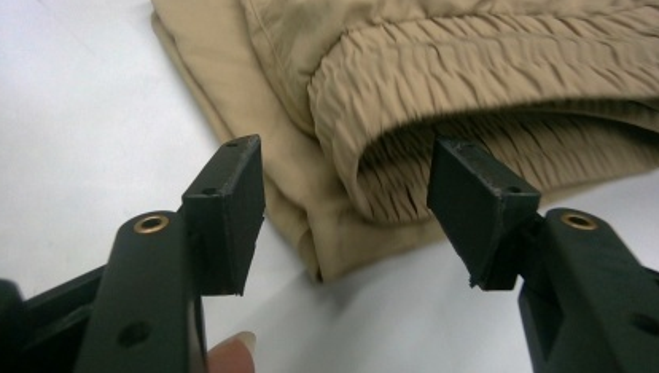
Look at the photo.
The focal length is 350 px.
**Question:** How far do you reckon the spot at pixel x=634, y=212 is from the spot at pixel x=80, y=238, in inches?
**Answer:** 9.1 inches

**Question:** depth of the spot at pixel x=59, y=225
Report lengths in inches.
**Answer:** 5.2 inches

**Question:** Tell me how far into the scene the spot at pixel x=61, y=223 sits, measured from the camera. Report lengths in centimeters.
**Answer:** 13.2 centimeters

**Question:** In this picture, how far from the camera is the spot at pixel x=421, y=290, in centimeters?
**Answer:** 12.6 centimeters

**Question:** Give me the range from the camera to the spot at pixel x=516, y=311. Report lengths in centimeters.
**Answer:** 12.3 centimeters

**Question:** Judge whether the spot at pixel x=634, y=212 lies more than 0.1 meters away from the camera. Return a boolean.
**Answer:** True

